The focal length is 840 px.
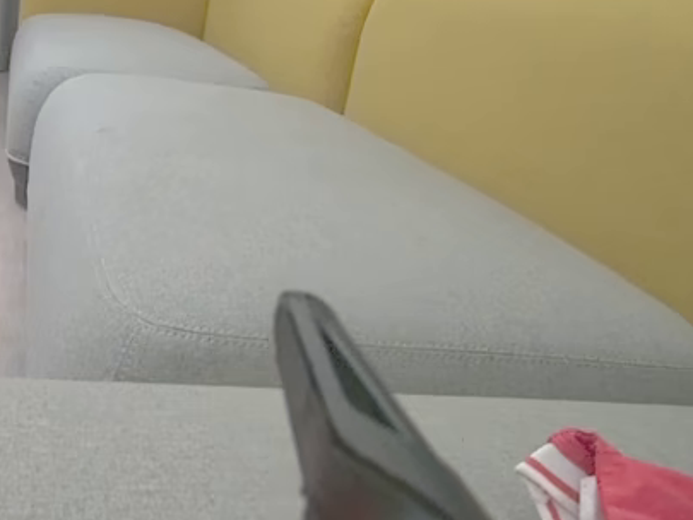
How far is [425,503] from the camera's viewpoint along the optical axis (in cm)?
7.9

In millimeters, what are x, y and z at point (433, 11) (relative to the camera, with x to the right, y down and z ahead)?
(134, -405, 1444)

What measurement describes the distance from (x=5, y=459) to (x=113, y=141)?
726 mm

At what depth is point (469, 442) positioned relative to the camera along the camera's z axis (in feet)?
1.453

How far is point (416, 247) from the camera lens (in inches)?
31.10

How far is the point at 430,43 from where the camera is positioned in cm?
143.8

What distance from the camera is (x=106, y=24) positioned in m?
2.247

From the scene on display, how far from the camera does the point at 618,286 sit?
0.868 metres

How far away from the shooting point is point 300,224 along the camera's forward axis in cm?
77.2

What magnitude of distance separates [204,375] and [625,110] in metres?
0.635

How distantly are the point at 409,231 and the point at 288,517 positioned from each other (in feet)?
1.661

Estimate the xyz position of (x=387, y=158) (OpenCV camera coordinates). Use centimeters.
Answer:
(5.0, -13.6, 117.6)

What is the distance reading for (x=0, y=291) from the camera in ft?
4.278

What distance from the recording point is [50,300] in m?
0.746

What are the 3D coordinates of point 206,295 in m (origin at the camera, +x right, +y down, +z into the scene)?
(-0.104, 0.027, 0.628)

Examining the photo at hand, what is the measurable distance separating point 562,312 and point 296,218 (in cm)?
23.1

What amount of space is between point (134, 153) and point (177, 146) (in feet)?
0.182
